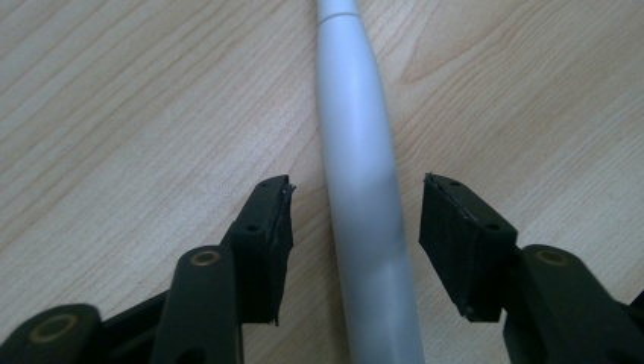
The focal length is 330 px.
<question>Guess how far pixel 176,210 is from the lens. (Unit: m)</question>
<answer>0.126 m, roughly.</answer>
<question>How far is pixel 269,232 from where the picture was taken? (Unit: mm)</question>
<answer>Depth: 73 mm.</answer>
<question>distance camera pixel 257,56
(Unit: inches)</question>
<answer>That's 5.1 in.</answer>
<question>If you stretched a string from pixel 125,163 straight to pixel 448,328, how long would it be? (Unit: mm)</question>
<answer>141 mm or so.</answer>
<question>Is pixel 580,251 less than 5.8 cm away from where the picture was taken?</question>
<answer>no</answer>
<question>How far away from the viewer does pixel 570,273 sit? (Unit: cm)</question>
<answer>Depth: 6.1 cm.</answer>
